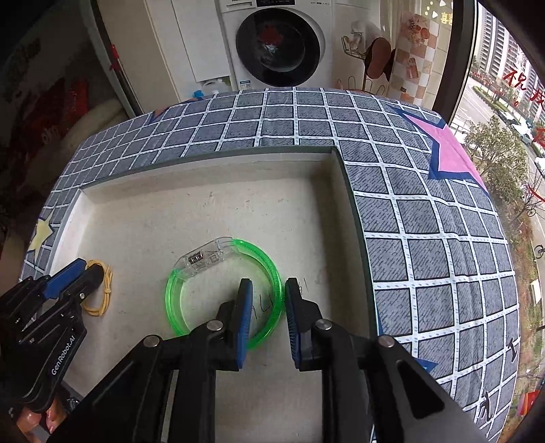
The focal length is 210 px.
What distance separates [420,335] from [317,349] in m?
0.10

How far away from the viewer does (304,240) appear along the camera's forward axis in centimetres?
14.7

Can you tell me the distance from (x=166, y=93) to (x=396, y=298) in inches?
47.11

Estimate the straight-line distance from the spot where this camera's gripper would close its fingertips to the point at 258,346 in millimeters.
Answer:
37

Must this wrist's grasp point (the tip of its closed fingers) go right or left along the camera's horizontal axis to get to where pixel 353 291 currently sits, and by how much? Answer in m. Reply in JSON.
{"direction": "right", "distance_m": 0.050}

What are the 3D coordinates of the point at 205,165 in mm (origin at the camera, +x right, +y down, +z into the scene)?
(-52, -57, 166)

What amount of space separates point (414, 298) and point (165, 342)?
0.503ft

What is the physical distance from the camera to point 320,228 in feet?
0.49

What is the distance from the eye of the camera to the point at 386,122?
0.22 metres

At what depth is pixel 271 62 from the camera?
0.86 metres

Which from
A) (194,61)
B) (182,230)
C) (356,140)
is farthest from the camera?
(194,61)

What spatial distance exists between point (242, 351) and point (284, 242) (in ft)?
0.30

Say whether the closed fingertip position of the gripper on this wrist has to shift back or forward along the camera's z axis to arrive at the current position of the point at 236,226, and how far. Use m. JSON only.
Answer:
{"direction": "forward", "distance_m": 0.029}

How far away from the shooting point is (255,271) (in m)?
0.14

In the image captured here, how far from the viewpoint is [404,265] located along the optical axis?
0.13 meters

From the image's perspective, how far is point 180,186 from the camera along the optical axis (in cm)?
18.5

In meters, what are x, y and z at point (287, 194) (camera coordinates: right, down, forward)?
(0.017, -0.031, 0.168)

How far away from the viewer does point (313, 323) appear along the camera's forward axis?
78 mm

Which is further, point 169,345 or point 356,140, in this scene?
point 356,140

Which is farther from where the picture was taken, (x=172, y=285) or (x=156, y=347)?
(x=172, y=285)

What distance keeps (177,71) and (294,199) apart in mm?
1182

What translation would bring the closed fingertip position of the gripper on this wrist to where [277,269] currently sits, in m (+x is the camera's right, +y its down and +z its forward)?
(0.006, -0.012, 0.009)

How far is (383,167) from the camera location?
6.95 inches

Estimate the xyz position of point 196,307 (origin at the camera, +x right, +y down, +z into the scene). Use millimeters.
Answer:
(-48, 51, 131)

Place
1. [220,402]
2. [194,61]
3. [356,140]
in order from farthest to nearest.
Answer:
[194,61] > [356,140] > [220,402]

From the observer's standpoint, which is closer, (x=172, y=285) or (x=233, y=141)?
(x=172, y=285)

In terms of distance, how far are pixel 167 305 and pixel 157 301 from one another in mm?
19
